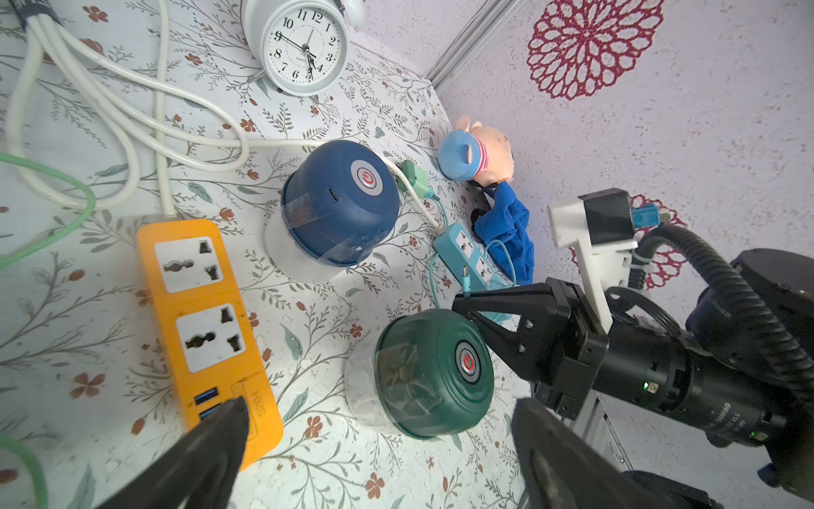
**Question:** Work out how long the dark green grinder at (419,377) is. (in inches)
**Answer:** About 4.8 inches.

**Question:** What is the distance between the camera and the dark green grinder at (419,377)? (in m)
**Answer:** About 0.191 meters.

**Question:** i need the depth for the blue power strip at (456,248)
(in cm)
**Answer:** About 40.5 centimeters.

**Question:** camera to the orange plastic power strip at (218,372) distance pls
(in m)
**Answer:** About 0.179 meters.

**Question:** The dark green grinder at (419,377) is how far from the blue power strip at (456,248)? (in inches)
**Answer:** About 9.5 inches.

